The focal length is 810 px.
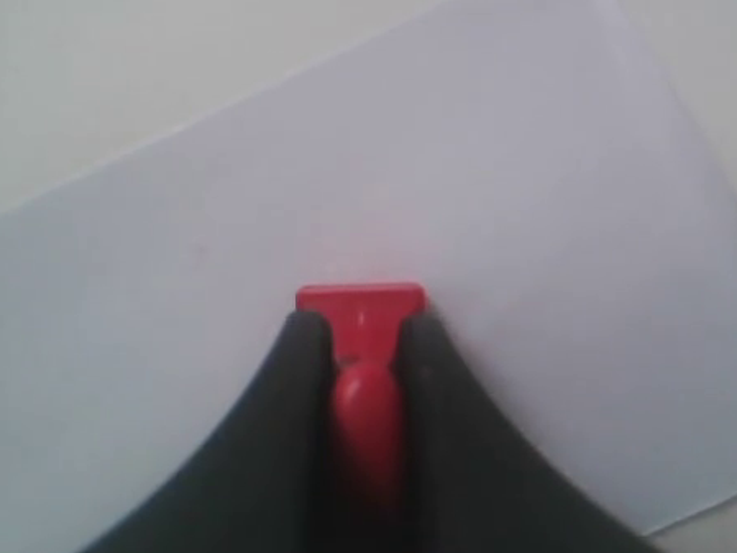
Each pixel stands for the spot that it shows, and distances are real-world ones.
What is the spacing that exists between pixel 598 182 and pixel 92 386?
0.083 metres

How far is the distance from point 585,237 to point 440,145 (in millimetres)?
26

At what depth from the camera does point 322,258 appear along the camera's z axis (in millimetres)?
123

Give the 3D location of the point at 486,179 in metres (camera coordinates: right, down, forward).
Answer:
(0.018, -0.015, 0.122)

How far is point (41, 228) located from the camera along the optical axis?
0.122 metres

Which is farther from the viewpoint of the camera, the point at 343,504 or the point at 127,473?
the point at 127,473

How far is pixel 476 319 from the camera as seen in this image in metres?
0.124

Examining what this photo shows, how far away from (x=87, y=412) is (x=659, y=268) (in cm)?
8.9

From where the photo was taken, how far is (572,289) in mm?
124

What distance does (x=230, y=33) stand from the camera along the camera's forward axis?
0.119 meters

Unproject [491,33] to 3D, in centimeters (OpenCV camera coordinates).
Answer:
(1.9, -3.7, 12.0)

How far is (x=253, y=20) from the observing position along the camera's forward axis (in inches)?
4.70

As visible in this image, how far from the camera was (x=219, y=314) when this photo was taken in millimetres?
124

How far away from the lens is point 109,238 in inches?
4.83

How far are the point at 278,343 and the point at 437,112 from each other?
0.042 m

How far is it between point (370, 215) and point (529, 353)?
0.105 feet

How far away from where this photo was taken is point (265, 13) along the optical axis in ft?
0.391

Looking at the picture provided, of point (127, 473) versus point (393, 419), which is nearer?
point (393, 419)

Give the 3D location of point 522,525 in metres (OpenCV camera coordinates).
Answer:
(0.014, 0.022, 0.074)
